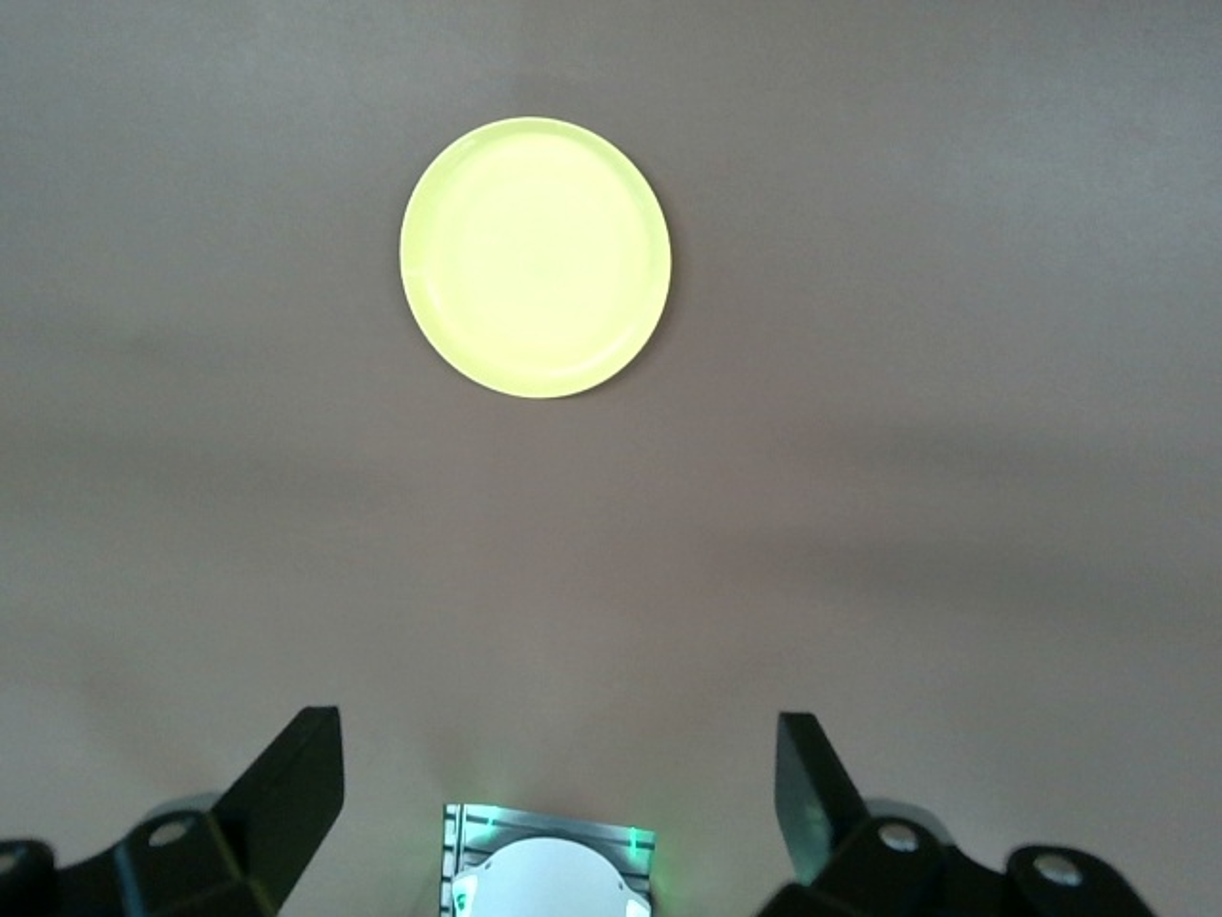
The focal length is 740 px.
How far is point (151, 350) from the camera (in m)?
0.555
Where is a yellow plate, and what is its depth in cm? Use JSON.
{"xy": [531, 243], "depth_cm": 50.8}
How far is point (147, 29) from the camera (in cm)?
48.7
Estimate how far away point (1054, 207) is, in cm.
48.5
